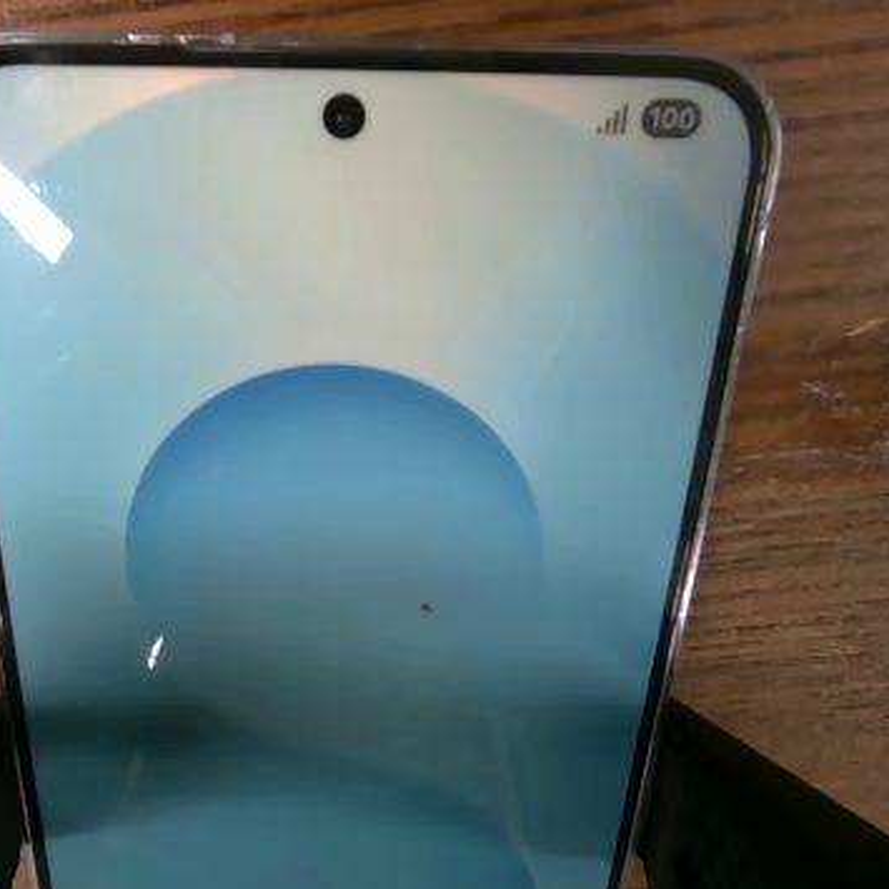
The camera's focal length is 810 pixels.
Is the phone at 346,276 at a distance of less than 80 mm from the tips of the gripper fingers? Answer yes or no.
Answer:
yes
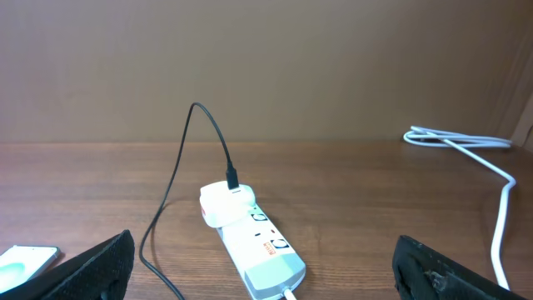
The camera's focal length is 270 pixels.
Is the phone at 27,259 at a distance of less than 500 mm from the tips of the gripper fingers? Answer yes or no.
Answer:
yes
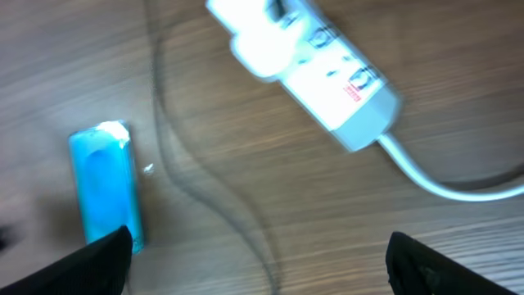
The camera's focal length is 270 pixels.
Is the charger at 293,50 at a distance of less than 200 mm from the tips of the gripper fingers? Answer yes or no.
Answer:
yes
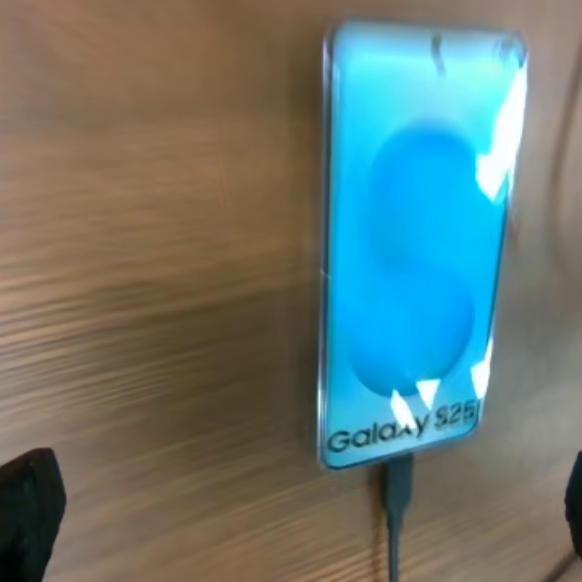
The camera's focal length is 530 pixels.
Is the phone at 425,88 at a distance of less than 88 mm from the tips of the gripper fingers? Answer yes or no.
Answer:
no
